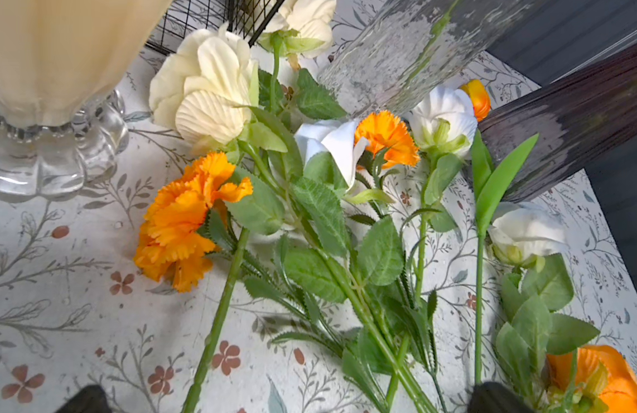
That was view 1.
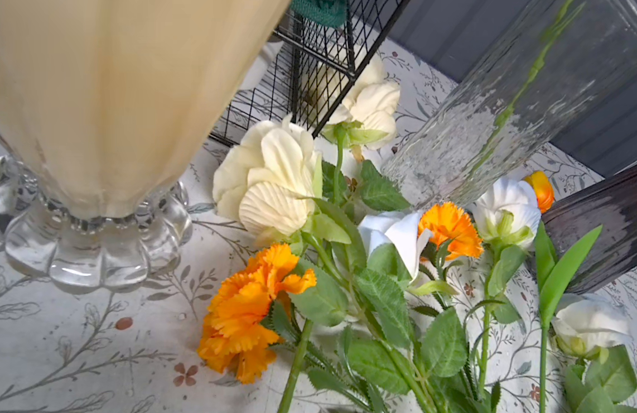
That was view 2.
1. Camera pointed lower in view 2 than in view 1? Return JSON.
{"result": "no"}
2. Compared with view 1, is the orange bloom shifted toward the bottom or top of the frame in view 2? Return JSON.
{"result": "bottom"}
